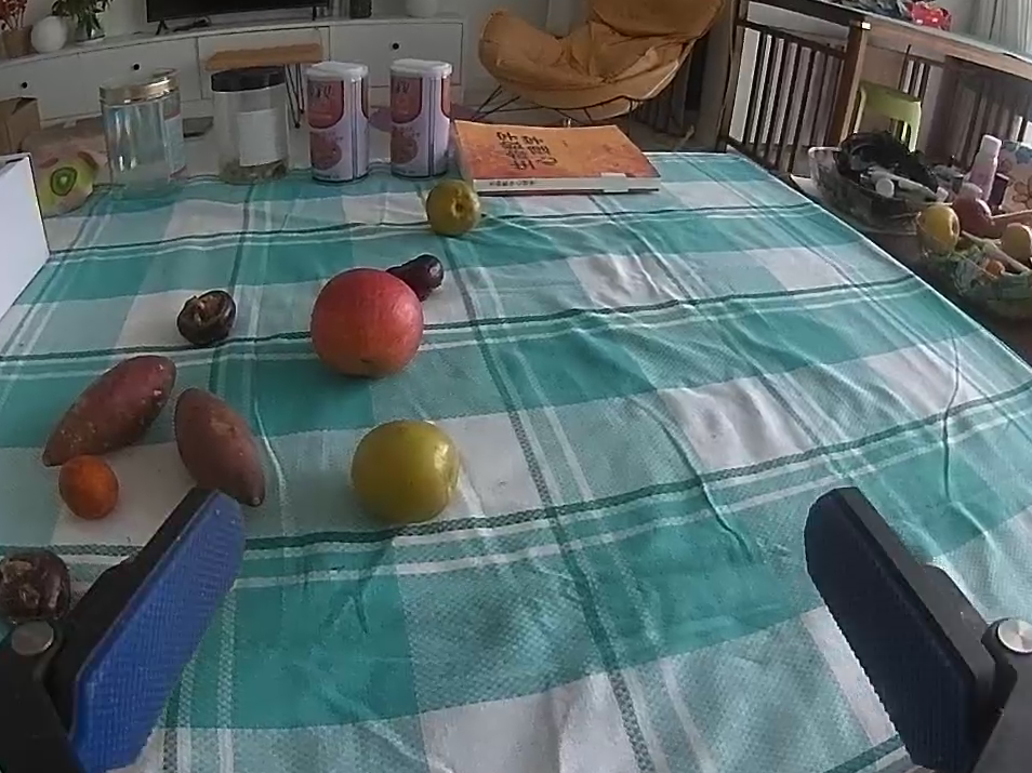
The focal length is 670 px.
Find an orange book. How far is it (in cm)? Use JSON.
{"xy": [501, 159], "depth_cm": 68.5}
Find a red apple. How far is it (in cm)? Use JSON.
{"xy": [362, 315], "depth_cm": 36.4}
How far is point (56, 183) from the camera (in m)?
0.56
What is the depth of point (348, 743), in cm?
20.0
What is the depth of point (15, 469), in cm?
28.7
